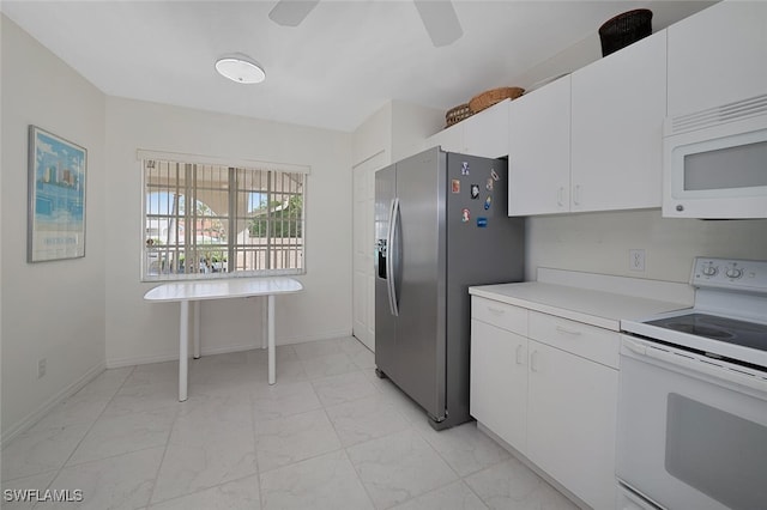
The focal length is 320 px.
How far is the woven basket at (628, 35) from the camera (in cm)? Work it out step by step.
Edges: (599, 41), (652, 15)
True span ≈ 29.7 cm
Span in pixels = √((652 - 599)² + (41 - 15)²) = 59 px
Distance from the camera = focal length · true span / span in pixels = 320 · 29.7 / 59 = 161.1 cm
